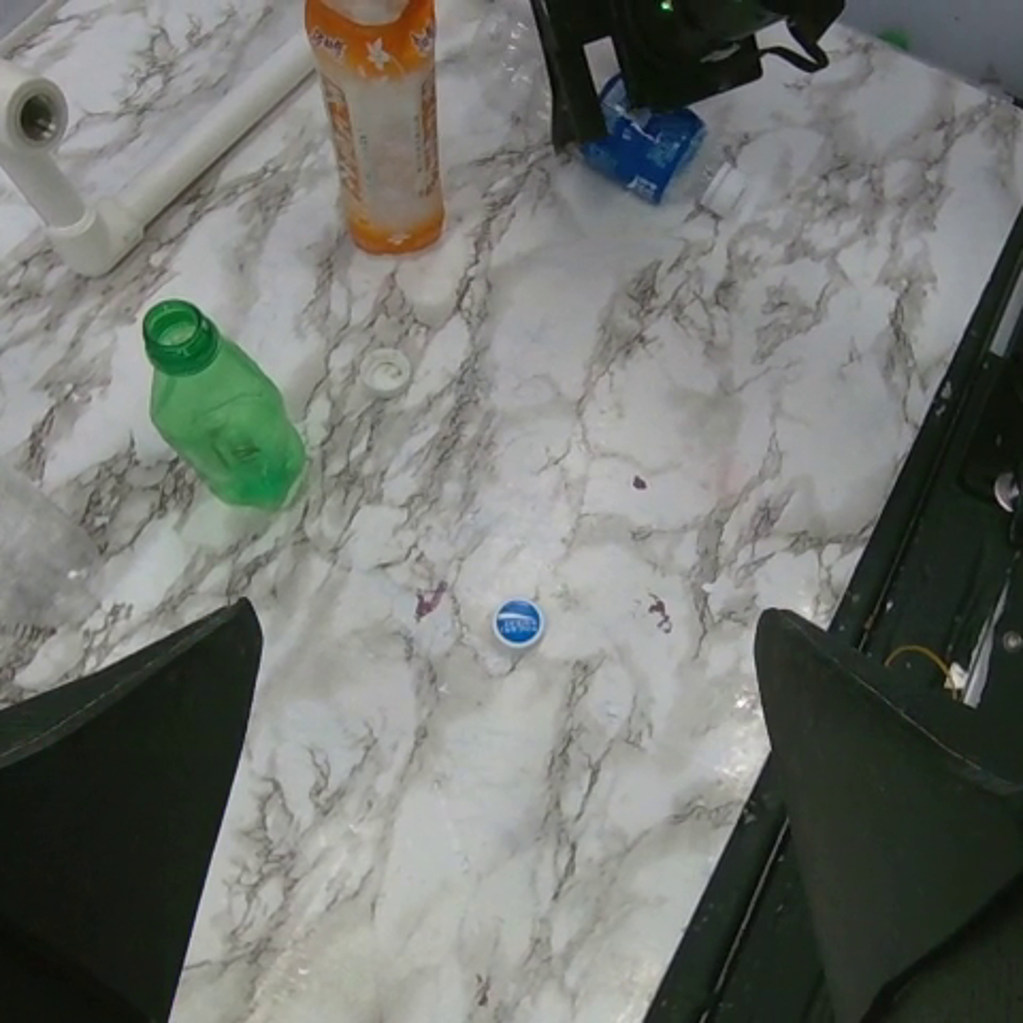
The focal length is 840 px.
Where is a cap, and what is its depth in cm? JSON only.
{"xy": [521, 623], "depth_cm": 46.9}
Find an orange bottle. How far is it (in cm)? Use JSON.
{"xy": [374, 43], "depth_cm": 41.0}
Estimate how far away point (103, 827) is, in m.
0.097
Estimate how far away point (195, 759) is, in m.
0.122
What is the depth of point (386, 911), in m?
0.424
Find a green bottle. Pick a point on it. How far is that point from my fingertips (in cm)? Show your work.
Where the fingertips would meet: pixel (506, 628), depth ≈ 14.9 cm
Green bottle: pixel (218, 406), depth ≈ 39.2 cm
Forward = object depth - fingertip depth = 39.2 - 14.9 = 24.3 cm
Right of the fingertips ≈ -14.7 cm
Down from the fingertips ≈ -7.3 cm
Distance = √(forward² + right² + down²) = √(24.3² + (-14.7)² + (-7.3)²) = 29.3 cm
